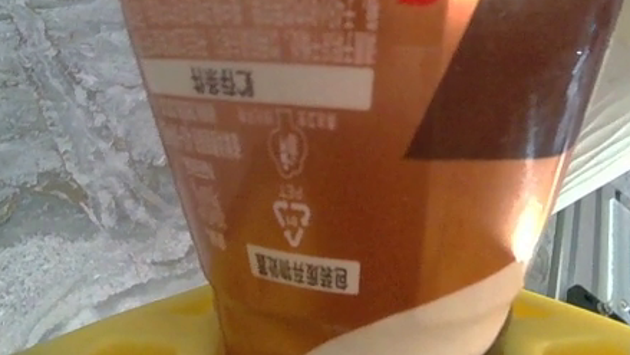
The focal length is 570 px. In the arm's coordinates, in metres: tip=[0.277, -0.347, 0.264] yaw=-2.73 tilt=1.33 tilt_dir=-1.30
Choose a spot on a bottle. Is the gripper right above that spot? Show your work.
Bottle: at (370, 118)
Spot straight below the gripper: (356, 315)
Offset right in the image ≈ -0.024 m (measured parallel to the ground, though from here the point appears right of the landing spot)
Offset up in the image ≈ -0.008 m (measured parallel to the ground, though from here the point appears above the landing spot)
Image right, in the arm's axes = (cos(yaw), sin(yaw)) = (cos(-2.73), sin(-2.73)) = (-0.916, -0.400)
Image up, in the arm's axes = (-sin(yaw), cos(yaw)) = (0.400, -0.916)
Move = offset right × image right + offset up × image up = -0.024 × (-0.916, -0.400) + (-0.008) × (0.400, -0.916) = (0.019, 0.017) m
Target = tip + move = (0.277, -0.347) + (0.019, 0.017) = (0.296, -0.330) m
Distance to move = √(0.019² + 0.017²) = 0.025 m
Lined up (within 0.02 m)? 0.025 ≥ 0.02, so no
